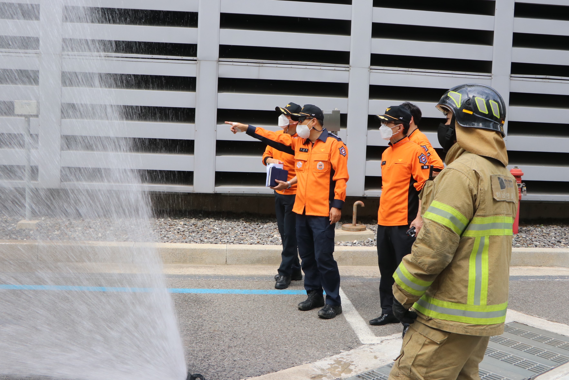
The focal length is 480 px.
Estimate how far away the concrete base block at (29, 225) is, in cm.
720.3
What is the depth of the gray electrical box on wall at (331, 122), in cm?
766.4
